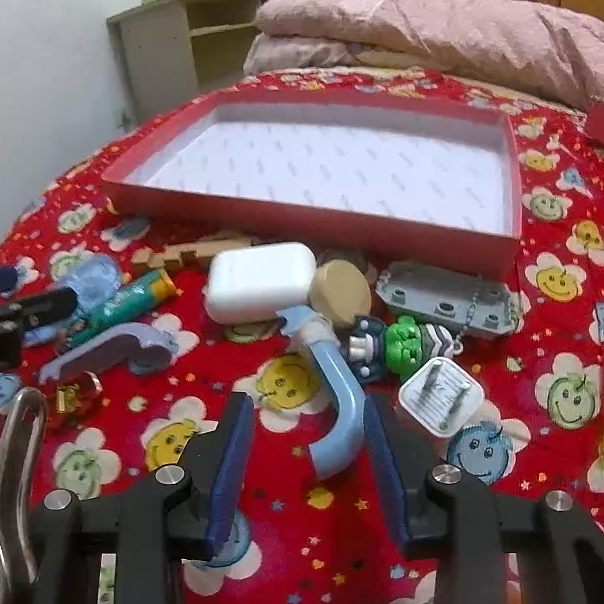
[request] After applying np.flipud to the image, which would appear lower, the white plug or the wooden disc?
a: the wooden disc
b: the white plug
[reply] a
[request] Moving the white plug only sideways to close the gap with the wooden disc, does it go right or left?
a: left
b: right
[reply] a
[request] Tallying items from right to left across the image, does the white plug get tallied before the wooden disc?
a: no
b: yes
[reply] b
